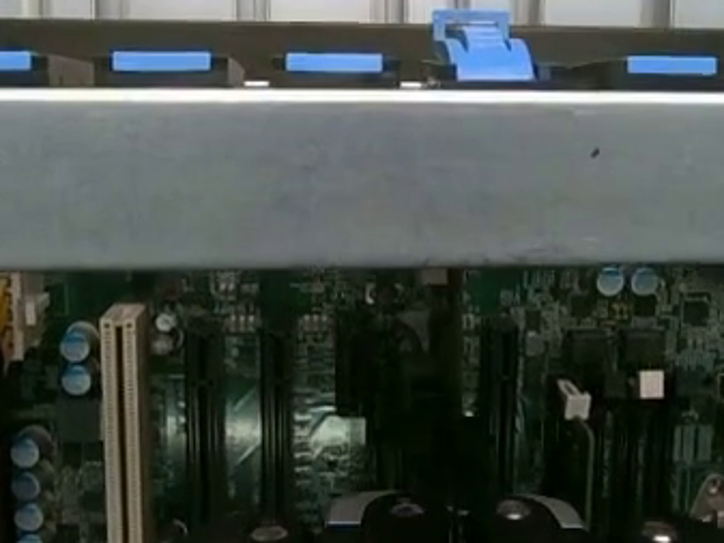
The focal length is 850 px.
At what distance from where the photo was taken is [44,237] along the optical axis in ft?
0.259

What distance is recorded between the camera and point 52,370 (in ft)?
0.778

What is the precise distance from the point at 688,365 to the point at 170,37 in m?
0.173

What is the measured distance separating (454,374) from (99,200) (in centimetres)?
17.4

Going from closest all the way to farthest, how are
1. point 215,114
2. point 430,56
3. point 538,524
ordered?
point 215,114, point 538,524, point 430,56

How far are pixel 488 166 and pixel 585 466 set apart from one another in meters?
0.166

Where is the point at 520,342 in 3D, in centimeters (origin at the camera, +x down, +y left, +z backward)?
(2.0, -4.5, -24.2)

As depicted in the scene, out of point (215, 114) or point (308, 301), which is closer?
point (215, 114)

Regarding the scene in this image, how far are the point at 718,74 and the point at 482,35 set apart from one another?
32 mm

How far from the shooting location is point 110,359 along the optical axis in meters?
0.225

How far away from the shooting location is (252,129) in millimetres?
78

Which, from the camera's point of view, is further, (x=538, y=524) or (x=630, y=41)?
(x=630, y=41)

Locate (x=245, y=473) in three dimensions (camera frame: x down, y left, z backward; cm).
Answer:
(5.7, 3.3, -24.7)

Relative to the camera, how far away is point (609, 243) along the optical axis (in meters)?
0.082

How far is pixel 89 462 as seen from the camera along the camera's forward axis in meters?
0.243

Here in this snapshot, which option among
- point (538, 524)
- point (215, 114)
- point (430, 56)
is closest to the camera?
point (215, 114)

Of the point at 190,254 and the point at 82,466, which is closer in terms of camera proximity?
the point at 190,254

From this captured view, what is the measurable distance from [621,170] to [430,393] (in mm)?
167

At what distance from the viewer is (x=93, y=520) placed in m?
0.247

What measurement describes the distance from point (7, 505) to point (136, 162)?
192 mm

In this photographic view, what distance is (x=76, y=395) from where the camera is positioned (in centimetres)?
23.5

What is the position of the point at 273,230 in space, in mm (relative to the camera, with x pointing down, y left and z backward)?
(-4, 8, -80)

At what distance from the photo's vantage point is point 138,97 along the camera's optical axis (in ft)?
0.253
